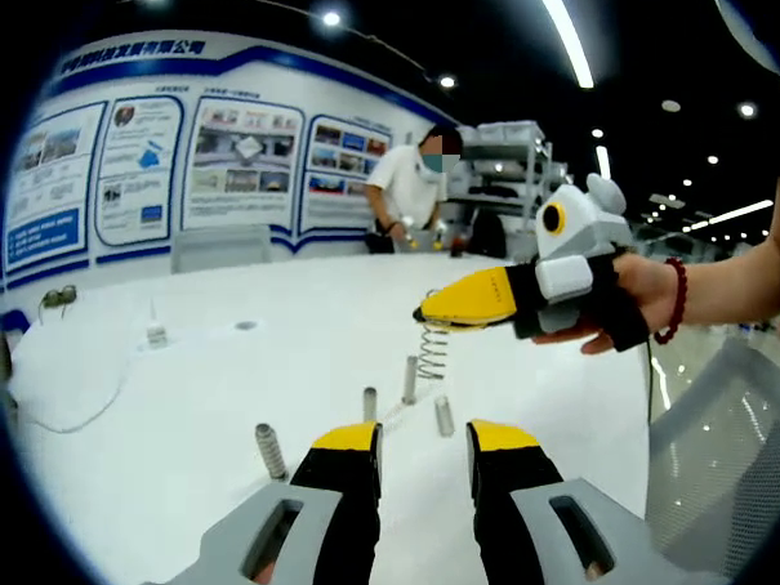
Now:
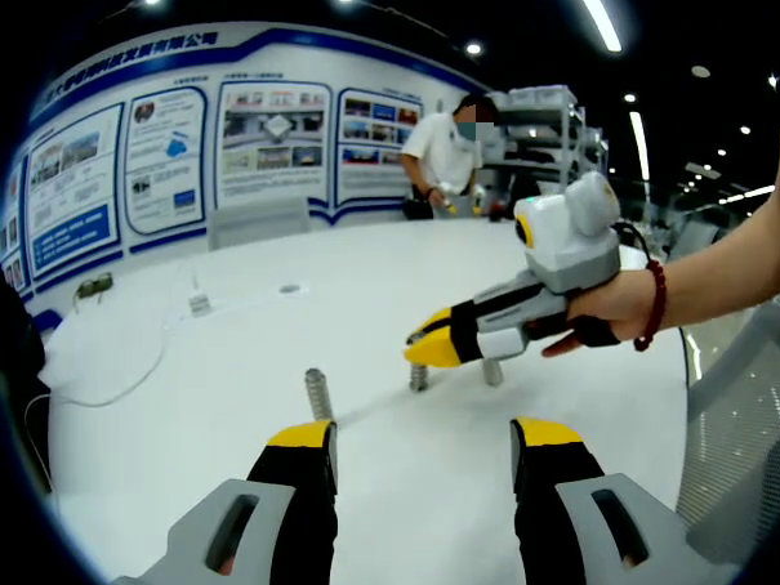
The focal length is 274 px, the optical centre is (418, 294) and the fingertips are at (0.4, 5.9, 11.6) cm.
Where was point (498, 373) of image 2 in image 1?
[449, 425]
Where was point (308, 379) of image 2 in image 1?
[258, 434]
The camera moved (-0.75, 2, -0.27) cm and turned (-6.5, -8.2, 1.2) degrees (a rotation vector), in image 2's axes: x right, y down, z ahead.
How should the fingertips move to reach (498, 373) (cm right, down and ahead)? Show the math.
Match in image 1: (449, 425)
Lens distortion: too large to triangulate
Estimated depth: about 25.8 cm
Right of the camera: about 8.0 cm
Down from the camera: about 8.0 cm
From the fingertips = (right, down, depth) - fingertips = (8.0, 8.0, 25.8) - (0.4, 5.9, 11.6) = (7.6, 2.1, 14.2) cm
If I closed now, would that point be between the fingertips? no
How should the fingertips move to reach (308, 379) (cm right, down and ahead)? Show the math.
Match in image 1: (258, 434)
Lens distortion: too large to triangulate
Estimated depth: about 17.0 cm
Right of the camera: about -7.5 cm
Down from the camera: about 5.8 cm
From the fingertips = (right, down, depth) - fingertips = (-7.5, 5.8, 17.0) - (0.4, 5.9, 11.6) = (-7.9, -0.1, 5.4) cm
If I closed now, would that point be between the fingertips? no
